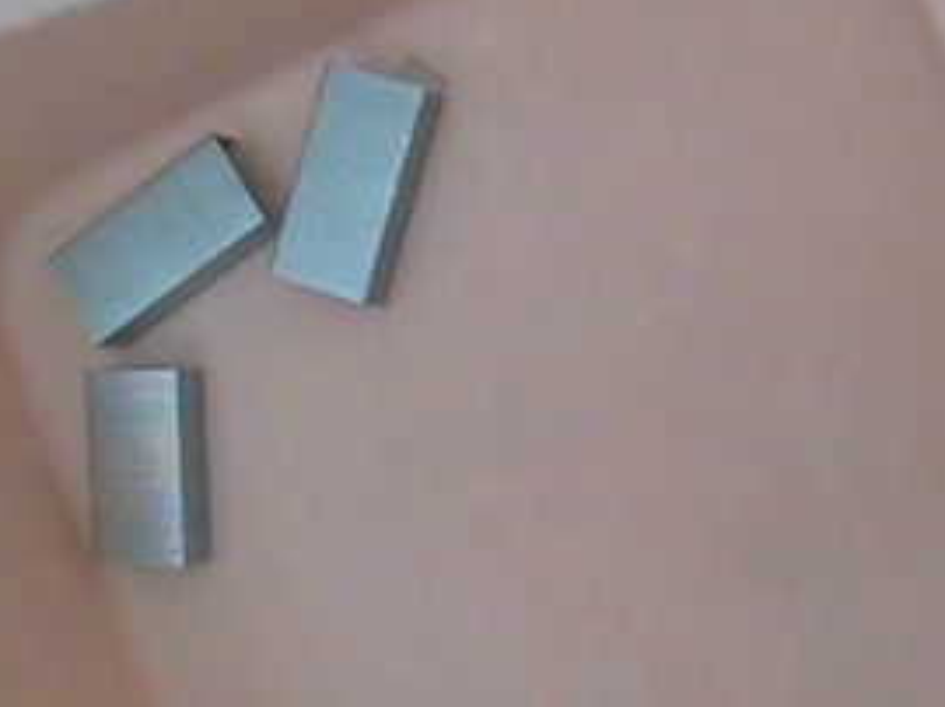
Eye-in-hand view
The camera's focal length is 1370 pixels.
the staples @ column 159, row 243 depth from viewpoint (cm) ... 16
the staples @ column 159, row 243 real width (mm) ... 14
